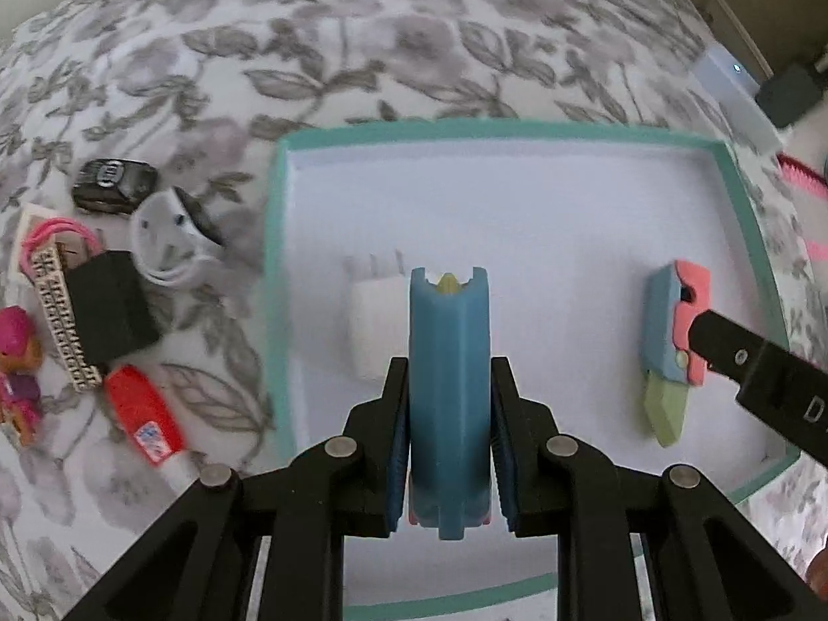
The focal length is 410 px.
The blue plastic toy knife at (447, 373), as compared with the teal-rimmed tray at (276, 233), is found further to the right in the image.
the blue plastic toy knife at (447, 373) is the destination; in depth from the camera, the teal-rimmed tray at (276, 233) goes closer
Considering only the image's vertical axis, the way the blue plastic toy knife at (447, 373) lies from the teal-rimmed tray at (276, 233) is down.
